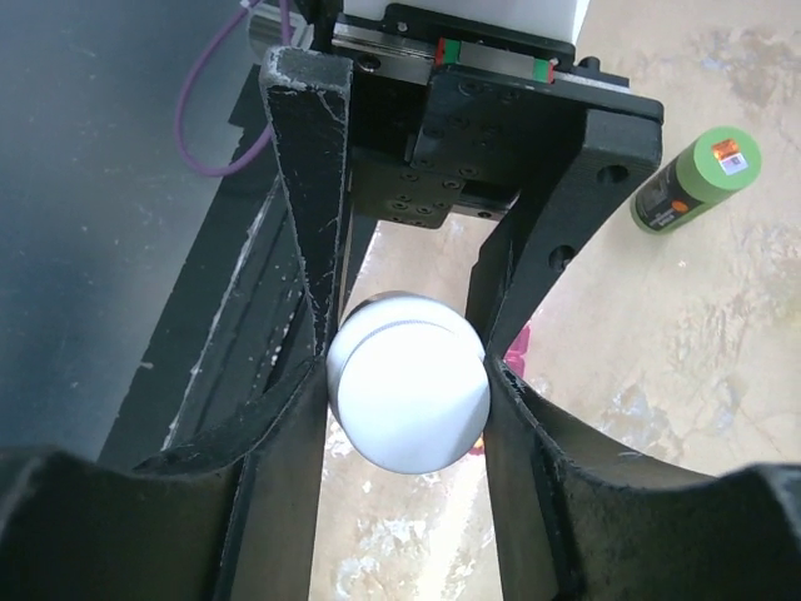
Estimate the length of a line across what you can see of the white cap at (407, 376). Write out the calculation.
True size ≈ 5.1 cm
Edge pixels: (396, 294), (420, 473)
Size in the image = √((420 - 396)² + (473 - 294)²) = 181 px
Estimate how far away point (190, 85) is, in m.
0.471
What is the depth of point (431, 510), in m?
0.411
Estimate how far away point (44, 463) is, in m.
0.036
